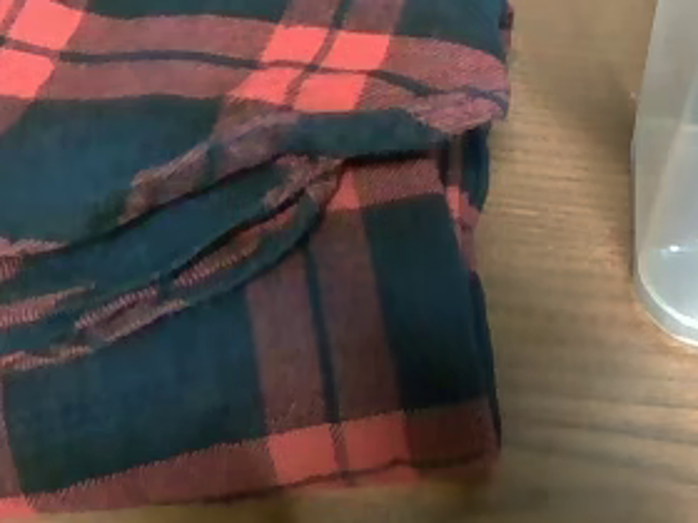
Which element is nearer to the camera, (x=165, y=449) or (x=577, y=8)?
(x=165, y=449)

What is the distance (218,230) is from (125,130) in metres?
0.035

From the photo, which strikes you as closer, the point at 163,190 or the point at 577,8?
the point at 163,190

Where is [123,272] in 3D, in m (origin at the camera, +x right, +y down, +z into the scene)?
(-0.047, 0.003, 0.182)

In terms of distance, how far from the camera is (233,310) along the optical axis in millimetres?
181

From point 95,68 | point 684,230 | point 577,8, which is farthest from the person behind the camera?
point 577,8

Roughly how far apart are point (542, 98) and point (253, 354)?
0.416 ft

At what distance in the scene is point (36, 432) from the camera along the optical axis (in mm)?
177

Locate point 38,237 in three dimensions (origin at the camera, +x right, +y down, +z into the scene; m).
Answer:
(-0.064, -0.005, 0.181)

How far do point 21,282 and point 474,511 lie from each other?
0.363 ft

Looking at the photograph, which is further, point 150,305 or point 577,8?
point 577,8

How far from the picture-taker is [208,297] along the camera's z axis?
0.593 feet

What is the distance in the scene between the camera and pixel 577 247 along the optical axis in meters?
0.217

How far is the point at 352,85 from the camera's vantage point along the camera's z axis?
0.191m

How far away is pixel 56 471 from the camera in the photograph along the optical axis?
0.176 m

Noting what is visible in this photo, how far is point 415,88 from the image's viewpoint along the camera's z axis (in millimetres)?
190

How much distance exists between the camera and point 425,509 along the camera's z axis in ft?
0.599

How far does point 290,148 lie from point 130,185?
0.116ft

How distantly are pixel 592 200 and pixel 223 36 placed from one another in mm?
108

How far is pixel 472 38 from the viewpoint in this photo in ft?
0.632

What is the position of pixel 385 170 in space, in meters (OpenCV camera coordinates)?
(0.009, -0.021, 0.192)

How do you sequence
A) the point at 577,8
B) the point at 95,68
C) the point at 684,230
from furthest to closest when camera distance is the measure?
the point at 577,8 > the point at 95,68 > the point at 684,230
